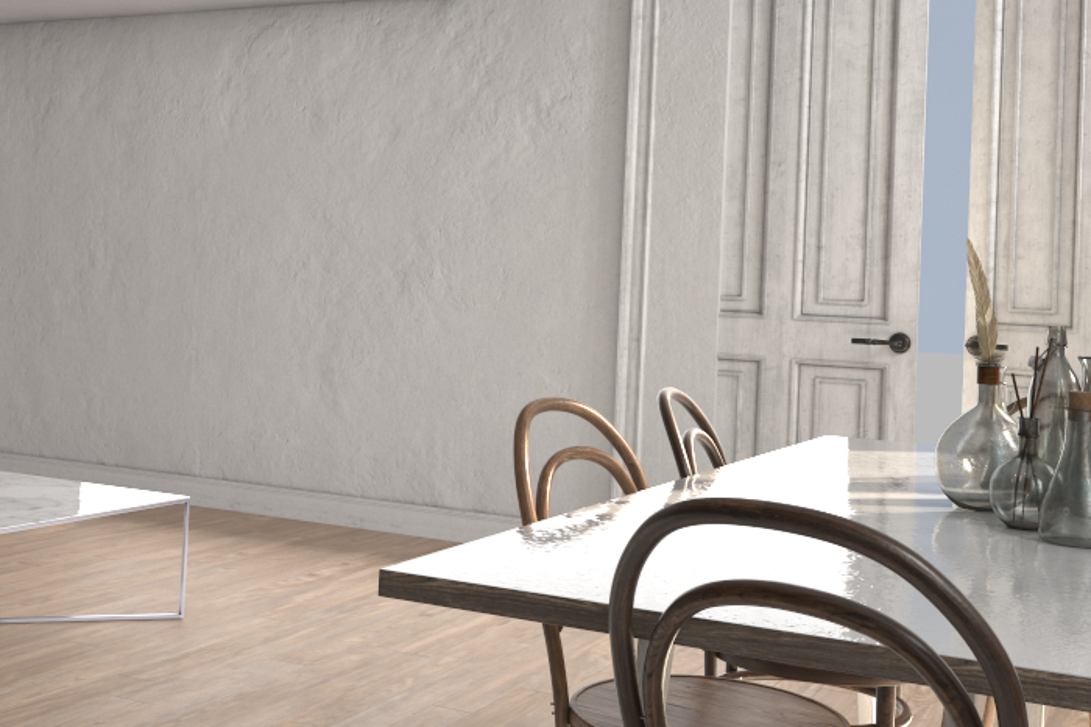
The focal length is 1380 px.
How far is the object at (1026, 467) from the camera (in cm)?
206.2
